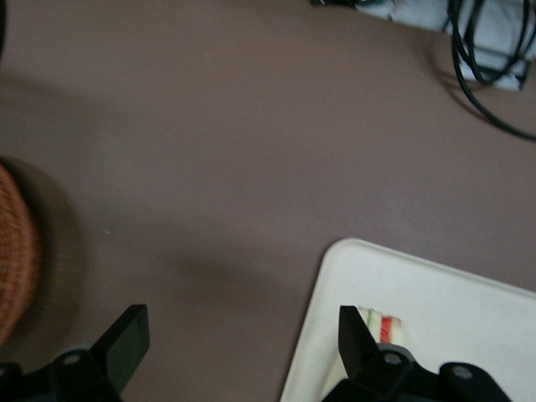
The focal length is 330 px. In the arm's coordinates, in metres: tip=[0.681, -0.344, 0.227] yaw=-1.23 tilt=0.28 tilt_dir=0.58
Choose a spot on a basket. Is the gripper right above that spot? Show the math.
Basket: pixel (19, 244)
Spot straight below the gripper: (272, 270)
Offset right in the picture ≈ -0.267 m
Offset up in the picture ≈ 0.033 m
Picture right, in the arm's axes = (cos(yaw), sin(yaw)) = (cos(-1.23), sin(-1.23)) = (0.334, -0.942)
Picture up, in the arm's axes = (-sin(yaw), cos(yaw)) = (0.942, 0.334)
Move = offset right × picture right + offset up × picture up = -0.267 × (0.334, -0.942) + 0.033 × (0.942, 0.334) = (-0.058, 0.263) m
Target = tip + move = (0.681, -0.344) + (-0.058, 0.263) = (0.623, -0.081) m
Length of the move = √((-0.058)² + 0.263²) = 0.269 m
Lined up (within 0.02 m)? 0.269 ≥ 0.02, so no
